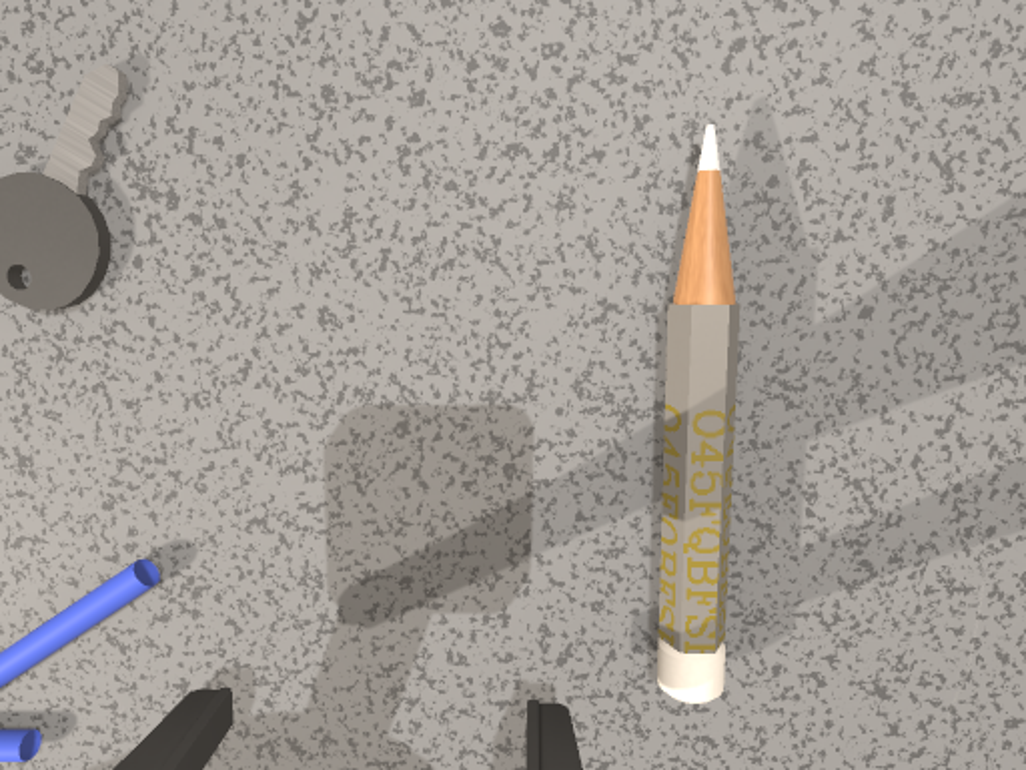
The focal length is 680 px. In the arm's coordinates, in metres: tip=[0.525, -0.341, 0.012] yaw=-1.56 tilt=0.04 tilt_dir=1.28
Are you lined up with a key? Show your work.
Key: at (61, 207)
Where the gripper would land: (396, 667)
Error right in the image ≈ -0.051 m
Error up in the image ≈ 0.076 m
Image right, in the arm's axes = (cos(yaw), sin(yaw)) = (cos(-1.56), sin(-1.56)) = (0.011, -1.000)
Image up, in the arm's axes = (-sin(yaw), cos(yaw)) = (1.000, 0.011)
Move = error right · image right + error up · image up = -0.051 · (0.011, -1.000) + 0.076 · (1.000, 0.011) = (0.075, 0.052) m
Goal = tip + move = (0.525, -0.341) + (0.075, 0.052) = (0.600, -0.289) m
Distance to move = √(0.075² + 0.052²) = 0.091 m
Lined up (within 0.02 m)? 0.091 ≥ 0.02, so no
